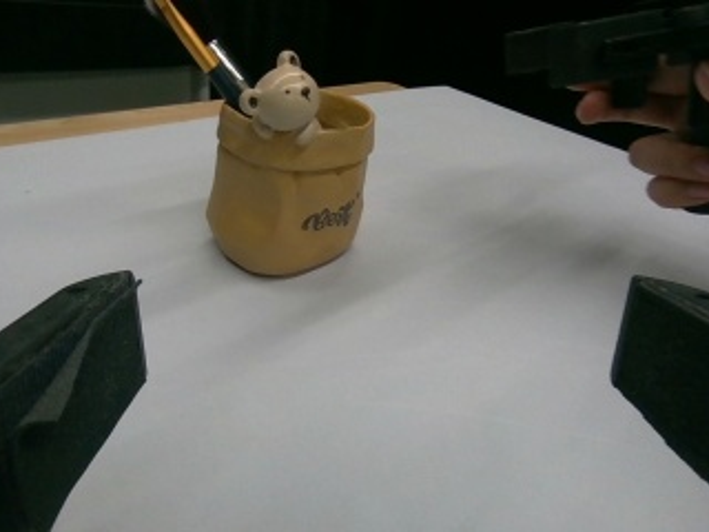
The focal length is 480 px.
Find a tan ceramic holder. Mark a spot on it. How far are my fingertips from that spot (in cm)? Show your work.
Where the fingertips would meet: pixel (369, 298), depth: about 11.4 cm
Tan ceramic holder: pixel (286, 193), depth: about 22.3 cm
Forward = object depth - fingertip depth = 22.3 - 11.4 = 10.9 cm
Right of the fingertips: about -2.9 cm
Down from the fingertips: about -4.1 cm
Distance = sqrt(forward^2 + right^2 + down^2) = sqrt(10.9^2 + (-2.9)^2 + (-4.1)^2) = 12.0 cm
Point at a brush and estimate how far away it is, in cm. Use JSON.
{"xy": [211, 58], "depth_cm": 21.6}
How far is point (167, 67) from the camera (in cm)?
168.0
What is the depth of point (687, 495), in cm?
17.5
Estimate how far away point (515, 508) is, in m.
0.16
